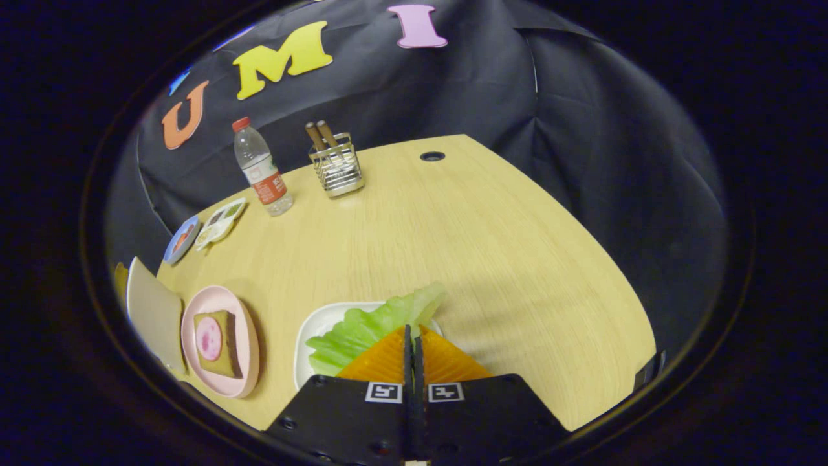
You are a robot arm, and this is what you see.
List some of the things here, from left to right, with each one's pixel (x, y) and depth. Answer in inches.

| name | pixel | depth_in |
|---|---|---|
| white plate | [323, 320] | 7.2 |
| metal wire basket | [337, 167] | 13.3 |

